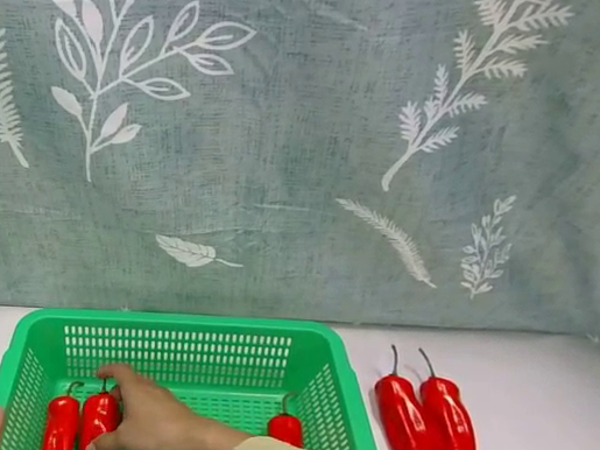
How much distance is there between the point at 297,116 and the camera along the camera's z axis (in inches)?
21.33

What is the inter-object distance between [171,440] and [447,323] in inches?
17.52

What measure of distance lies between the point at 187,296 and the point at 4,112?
0.333 meters

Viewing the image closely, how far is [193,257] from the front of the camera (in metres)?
0.641

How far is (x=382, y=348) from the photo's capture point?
78.4 centimetres

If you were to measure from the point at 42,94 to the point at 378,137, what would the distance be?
297mm

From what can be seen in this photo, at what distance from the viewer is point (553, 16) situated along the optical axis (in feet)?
1.703

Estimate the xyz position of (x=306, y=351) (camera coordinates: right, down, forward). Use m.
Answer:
(0.007, 0.152, 0.645)

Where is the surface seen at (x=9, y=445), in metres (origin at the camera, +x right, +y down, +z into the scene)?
(-0.263, 0.229, 0.482)

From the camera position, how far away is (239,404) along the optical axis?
64.8 centimetres

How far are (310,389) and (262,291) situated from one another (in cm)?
13.7

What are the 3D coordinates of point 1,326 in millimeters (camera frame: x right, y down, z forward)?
(-381, 147, 681)

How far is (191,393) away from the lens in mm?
656

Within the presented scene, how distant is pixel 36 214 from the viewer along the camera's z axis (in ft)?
1.933

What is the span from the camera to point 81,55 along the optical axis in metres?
0.452

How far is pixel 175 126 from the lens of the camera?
0.534 metres
